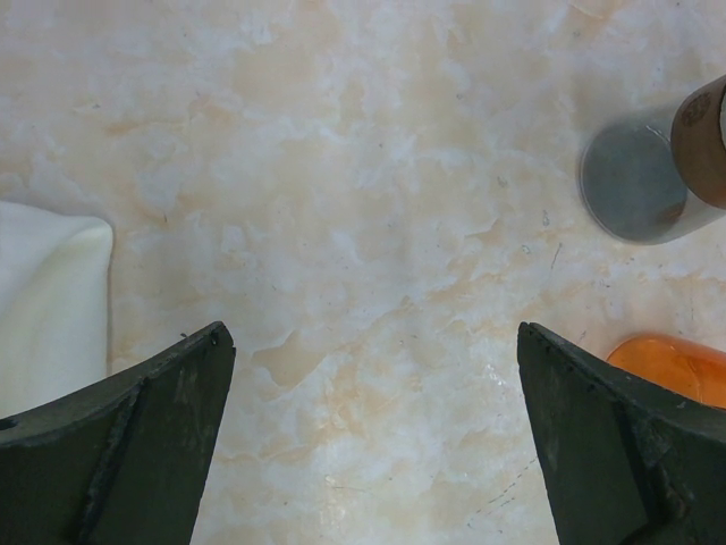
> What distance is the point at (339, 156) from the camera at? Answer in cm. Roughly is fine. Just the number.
31
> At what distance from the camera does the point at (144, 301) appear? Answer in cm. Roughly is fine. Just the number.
28
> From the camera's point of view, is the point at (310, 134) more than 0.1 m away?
Yes
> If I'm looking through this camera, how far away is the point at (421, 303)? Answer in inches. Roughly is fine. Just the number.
12
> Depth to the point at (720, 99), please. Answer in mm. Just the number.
229
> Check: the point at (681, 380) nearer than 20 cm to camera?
No
